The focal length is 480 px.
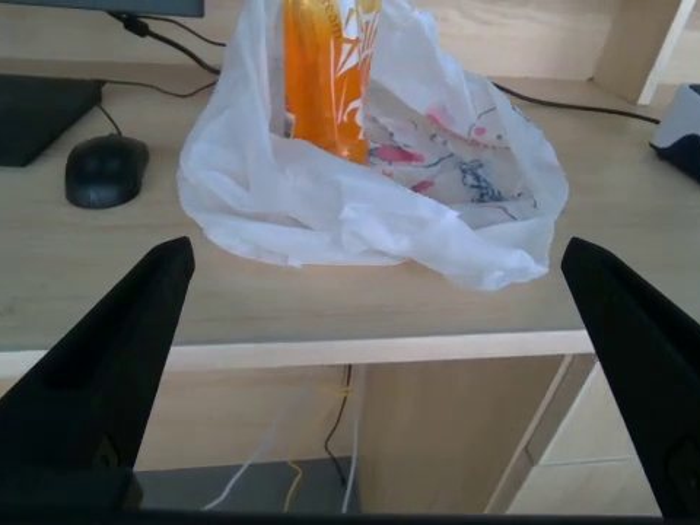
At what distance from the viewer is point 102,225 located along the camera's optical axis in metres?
0.326

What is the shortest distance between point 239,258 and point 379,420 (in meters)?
0.601

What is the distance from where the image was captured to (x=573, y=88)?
2.179ft

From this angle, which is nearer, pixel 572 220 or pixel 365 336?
pixel 365 336

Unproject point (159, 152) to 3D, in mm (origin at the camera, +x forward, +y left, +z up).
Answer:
(420, 166, 95)

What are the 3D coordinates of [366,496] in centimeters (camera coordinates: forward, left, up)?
(98.1, -3.5, -48.4)

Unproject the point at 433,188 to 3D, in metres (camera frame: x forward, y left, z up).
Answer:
(0.388, -0.067, 0.058)

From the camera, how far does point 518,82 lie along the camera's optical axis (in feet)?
2.177

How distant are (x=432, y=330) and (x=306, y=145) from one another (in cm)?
12.6

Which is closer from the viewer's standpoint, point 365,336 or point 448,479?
point 365,336

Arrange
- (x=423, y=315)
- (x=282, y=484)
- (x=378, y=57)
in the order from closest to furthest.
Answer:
(x=423, y=315) → (x=378, y=57) → (x=282, y=484)

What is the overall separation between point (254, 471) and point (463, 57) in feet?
3.122

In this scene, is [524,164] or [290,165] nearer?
[290,165]

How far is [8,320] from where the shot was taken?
250 mm

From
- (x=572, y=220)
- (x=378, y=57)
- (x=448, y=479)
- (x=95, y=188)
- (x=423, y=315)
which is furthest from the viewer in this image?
(x=448, y=479)

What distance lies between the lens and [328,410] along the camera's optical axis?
1.004 metres

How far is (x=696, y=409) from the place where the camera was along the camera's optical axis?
0.266 ft

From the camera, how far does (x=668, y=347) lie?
9.0 centimetres

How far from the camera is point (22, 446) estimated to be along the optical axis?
68 millimetres

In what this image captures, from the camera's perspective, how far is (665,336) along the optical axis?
95mm

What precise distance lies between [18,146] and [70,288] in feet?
0.643

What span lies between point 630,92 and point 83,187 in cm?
64.9

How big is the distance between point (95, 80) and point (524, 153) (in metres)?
0.441
